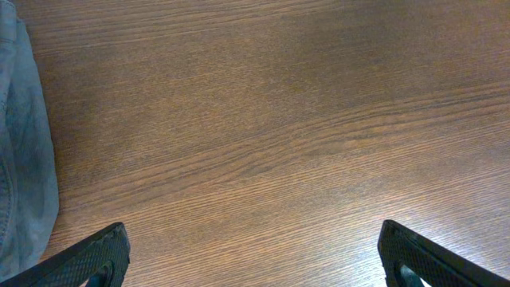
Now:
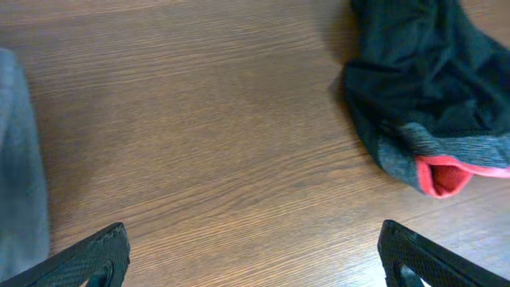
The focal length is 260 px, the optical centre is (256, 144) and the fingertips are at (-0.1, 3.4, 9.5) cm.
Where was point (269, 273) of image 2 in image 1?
[278, 241]
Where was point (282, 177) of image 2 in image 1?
[295, 145]
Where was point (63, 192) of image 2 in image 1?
[70, 153]
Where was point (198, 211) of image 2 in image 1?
[208, 177]
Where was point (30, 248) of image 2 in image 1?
[40, 206]
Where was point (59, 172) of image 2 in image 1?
[65, 133]
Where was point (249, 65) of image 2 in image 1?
[262, 26]
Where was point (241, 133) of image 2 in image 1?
[253, 98]
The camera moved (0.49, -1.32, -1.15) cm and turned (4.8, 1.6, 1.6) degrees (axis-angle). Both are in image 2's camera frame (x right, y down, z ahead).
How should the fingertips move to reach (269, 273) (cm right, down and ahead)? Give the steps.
Match in image 1: (278, 241)
Lens distortion: small
With the camera's turn undone = (278, 241) rotated by (-4.8, -1.6, -1.6) degrees = (274, 266)
Parallax in y = 266 − 273 = -7 px, too small to triangulate
Estimated depth ≈ 25.1 cm
Right of the camera ≈ 1.3 cm
Down from the camera ≈ 12.6 cm
Offset = (right, down, depth) − fingertips = (1.3, 12.6, 25.1) − (-0.1, 3.4, 9.5) = (1.4, 9.2, 15.6) cm
Between the fingers? no
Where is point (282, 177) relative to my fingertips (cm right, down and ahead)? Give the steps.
Match in image 1: (295, 145)
Lens distortion: small
With the camera's turn undone = (295, 145) rotated by (-4.8, -1.6, -1.6) degrees = (288, 166)
Parallax in y = 166 − 177 = -11 px
Pixels from centre = 166 − 144 = 22 px
Depth = (focal length × move down − pixels from centre × move ahead) ÷ parallax = (260 × (-1.32) − 22 × (-1.15)) ÷ (-11) = (-343.2 − (-25.3)) ÷ (-11) = -317.9 ÷ (-11) = 28.9 cm
Right of the camera = (x − centre x) × depth ÷ focal length = (282 − 256) × 28.9 ÷ 260 = 2.9 cm
Down from the camera = (y − centre y) × depth ÷ focal length = (177 − 144) × 28.9 ÷ 260 = 3.7 cm
Offset = (right, down, depth) − fingertips = (2.9, 3.7, 28.9) − (-0.1, 3.4, 9.5) = (3.0, 0.3, 19.4) cm
Between the fingers? no
